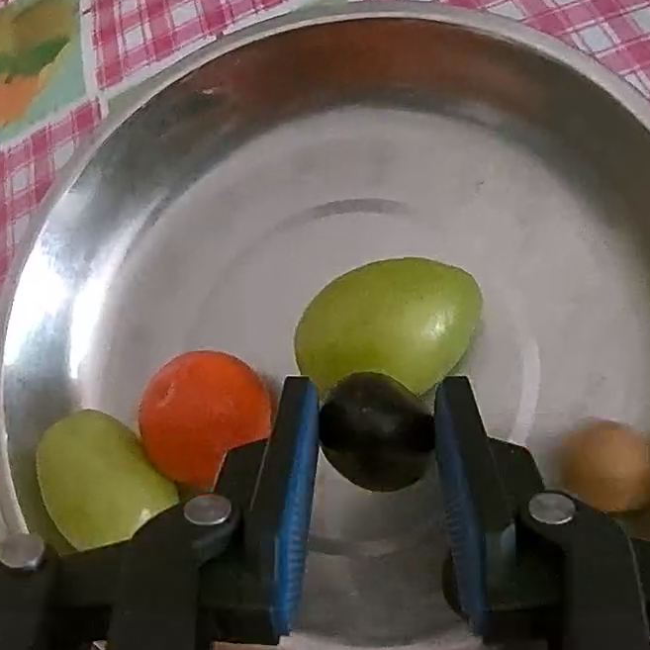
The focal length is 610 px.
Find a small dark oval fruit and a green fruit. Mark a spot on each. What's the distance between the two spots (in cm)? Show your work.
Small dark oval fruit: pixel (374, 427), depth ≈ 12.1 cm
Green fruit: pixel (402, 317), depth ≈ 15.3 cm
Gap across the image ≈ 2.0 cm
Depth gap = 15.3 − 12.1 = 3.2 cm
Distance = √(gap across the image² + depth gap²) = √(2.0² + 3.2²) = 3.8 cm
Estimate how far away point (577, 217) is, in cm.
18.5
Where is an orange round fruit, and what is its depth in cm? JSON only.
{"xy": [204, 406], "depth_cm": 15.4}
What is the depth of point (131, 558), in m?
0.066
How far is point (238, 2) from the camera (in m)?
0.252
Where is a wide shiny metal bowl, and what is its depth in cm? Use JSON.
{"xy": [325, 142], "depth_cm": 21.4}
